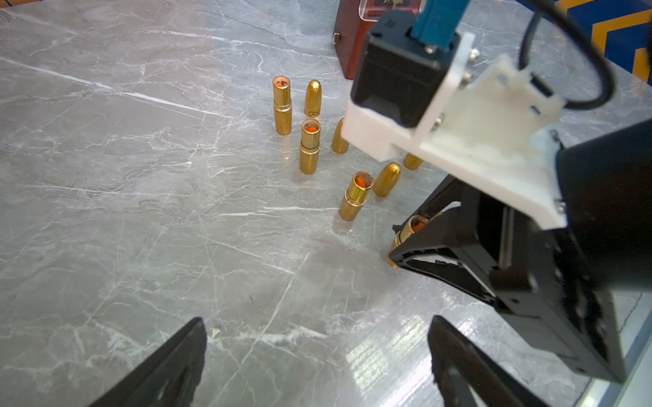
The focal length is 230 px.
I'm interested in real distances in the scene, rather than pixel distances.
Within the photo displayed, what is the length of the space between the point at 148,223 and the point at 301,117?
0.188m

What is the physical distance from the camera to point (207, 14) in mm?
348

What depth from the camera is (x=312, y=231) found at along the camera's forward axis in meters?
0.217

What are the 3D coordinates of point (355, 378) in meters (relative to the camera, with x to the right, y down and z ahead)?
(0.027, 0.126, 0.171)

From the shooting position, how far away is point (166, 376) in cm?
6.9

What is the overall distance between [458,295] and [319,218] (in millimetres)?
141

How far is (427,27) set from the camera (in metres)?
0.076

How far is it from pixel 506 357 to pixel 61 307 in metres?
0.352

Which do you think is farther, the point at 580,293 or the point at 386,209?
the point at 386,209

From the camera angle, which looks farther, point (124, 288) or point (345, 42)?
point (345, 42)

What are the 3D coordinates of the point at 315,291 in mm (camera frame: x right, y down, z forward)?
(-3, 74, 195)

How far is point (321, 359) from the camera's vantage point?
0.573 feet

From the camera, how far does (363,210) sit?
23.0 centimetres

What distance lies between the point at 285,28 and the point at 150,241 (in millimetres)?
331

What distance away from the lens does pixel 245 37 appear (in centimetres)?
33.3

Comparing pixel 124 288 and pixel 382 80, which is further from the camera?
pixel 124 288

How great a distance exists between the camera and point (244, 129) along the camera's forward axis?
0.855ft

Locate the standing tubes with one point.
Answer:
(310, 146)
